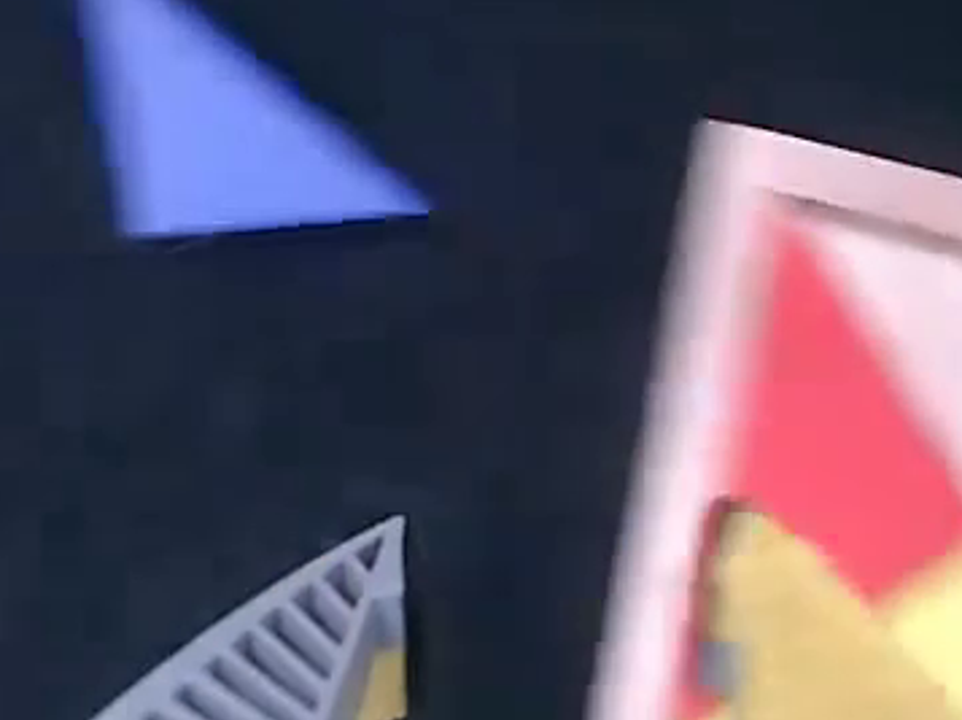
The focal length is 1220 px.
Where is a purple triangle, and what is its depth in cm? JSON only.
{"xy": [206, 141], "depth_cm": 20.7}
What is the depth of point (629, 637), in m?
0.218
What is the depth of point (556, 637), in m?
0.222
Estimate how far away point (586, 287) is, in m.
0.217
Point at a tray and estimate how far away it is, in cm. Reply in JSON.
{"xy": [947, 208], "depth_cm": 21.6}
